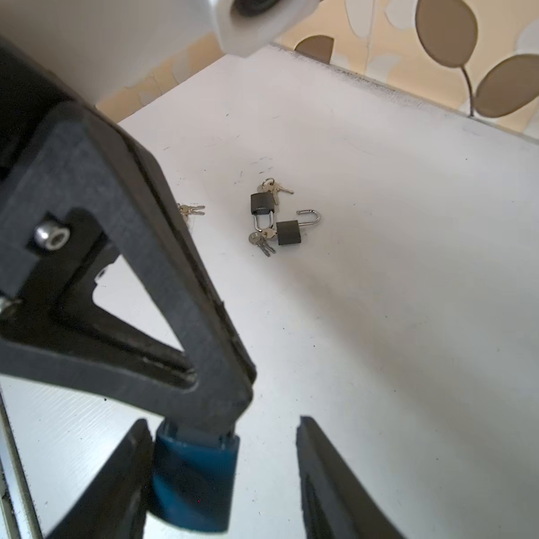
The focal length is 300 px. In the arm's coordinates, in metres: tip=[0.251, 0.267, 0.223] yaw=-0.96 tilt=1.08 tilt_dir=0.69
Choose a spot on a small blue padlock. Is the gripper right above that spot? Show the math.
Small blue padlock: pixel (193, 481)
Spot straight below the gripper: (222, 434)
Error right in the image ~ -0.007 m
Error up in the image ~ -0.011 m
Image right, in the arm's axes = (cos(yaw), sin(yaw)) = (cos(-0.96), sin(-0.96)) = (0.574, -0.819)
Image up, in the arm's axes = (-sin(yaw), cos(yaw)) = (0.819, 0.574)
Move = error right * image right + error up * image up = -0.007 * (0.574, -0.819) + (-0.011) * (0.819, 0.574) = (-0.013, -0.001) m
New position = tip + move = (0.251, 0.267) + (-0.013, -0.001) = (0.238, 0.266) m
Length of the move = sqrt((-0.013)**2 + (-0.001)**2) = 0.013 m
Lined up (within 0.02 m)? 0.013 < 0.02, so yes
